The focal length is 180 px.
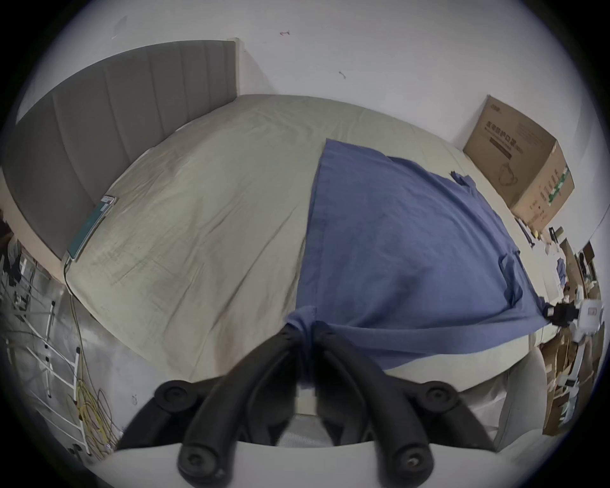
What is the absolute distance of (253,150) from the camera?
0.343 meters

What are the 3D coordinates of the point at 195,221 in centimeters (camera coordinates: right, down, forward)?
(-15.4, -3.2, 22.2)

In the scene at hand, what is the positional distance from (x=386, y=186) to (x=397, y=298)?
0.708 feet

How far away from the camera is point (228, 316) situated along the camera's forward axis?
0.160 m

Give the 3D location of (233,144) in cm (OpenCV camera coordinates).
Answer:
(-16.5, -23.2, 35.7)

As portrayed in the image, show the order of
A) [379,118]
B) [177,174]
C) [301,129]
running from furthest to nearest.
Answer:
[379,118]
[301,129]
[177,174]

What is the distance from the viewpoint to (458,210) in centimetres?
30.7

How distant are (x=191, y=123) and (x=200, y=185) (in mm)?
458

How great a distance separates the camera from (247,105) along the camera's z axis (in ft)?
1.968

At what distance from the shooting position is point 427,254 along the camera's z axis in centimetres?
22.6

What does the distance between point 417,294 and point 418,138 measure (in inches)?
29.94

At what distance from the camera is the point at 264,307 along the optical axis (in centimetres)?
17.1

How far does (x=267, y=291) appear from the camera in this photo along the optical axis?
181 millimetres

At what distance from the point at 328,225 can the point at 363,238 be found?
0.050 m

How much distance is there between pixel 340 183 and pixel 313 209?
0.277 ft

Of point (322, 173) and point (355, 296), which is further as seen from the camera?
point (322, 173)

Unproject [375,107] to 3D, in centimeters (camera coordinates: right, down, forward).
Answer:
(39.9, -77.8, 78.3)

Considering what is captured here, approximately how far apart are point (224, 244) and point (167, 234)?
0.096 metres

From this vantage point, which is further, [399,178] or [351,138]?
[351,138]

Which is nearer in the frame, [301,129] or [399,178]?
[399,178]

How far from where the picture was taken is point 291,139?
38.8 centimetres

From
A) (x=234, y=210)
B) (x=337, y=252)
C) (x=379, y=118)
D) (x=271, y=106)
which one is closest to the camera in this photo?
(x=337, y=252)

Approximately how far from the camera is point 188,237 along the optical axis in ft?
0.681
